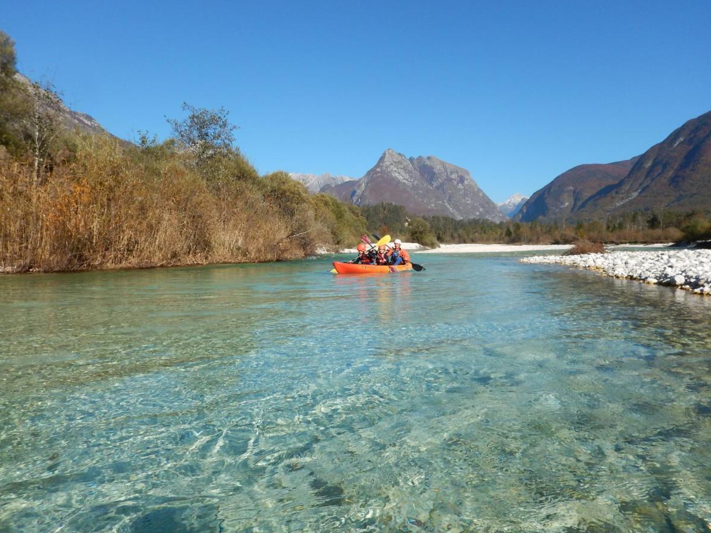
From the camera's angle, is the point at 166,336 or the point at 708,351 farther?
the point at 166,336

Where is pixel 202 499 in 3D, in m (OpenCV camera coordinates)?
(-0.76, 1.15, 2.25)

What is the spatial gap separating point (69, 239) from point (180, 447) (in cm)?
1765

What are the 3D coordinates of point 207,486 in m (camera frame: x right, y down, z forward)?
(-0.78, 1.15, 2.38)

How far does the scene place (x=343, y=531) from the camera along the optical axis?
198 cm

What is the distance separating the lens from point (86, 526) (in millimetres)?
2021

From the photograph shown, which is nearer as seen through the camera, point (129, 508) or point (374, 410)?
point (129, 508)

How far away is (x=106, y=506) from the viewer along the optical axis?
218cm

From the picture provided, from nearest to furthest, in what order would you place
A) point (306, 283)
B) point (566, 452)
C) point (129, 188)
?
1. point (566, 452)
2. point (306, 283)
3. point (129, 188)

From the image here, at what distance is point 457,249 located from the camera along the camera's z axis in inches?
2796

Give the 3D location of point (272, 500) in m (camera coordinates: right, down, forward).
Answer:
(-0.41, 1.15, 2.24)

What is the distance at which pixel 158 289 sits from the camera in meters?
12.1

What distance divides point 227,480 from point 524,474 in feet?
5.23

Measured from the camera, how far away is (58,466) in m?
2.58

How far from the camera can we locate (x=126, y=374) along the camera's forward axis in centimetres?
439

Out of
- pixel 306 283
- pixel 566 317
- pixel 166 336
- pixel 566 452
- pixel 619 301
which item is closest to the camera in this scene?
pixel 566 452

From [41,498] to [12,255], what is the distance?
58.8 ft

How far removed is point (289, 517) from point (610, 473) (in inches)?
67.1

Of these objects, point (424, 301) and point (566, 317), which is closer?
point (566, 317)

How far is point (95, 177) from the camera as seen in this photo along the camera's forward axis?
17932 millimetres

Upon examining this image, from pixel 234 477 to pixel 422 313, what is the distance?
6.08 metres

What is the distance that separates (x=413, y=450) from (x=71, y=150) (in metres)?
29.6

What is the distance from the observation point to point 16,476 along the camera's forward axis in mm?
2457
